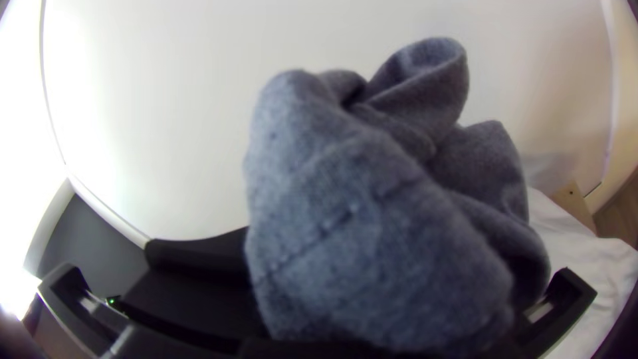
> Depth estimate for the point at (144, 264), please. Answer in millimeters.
From the lens, the point at (144, 264) is about 1218 mm away.
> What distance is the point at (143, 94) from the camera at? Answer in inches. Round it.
The depth of the point at (143, 94) is 14 in.
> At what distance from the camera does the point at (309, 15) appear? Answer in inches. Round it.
From the lens, the point at (309, 15) is about 10 in away.
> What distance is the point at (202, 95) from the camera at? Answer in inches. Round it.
The depth of the point at (202, 95) is 14 in.
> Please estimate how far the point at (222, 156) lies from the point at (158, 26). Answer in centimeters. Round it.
The estimated distance from the point at (158, 26) to the point at (222, 156) is 29 cm.
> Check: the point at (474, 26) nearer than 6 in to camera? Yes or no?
No
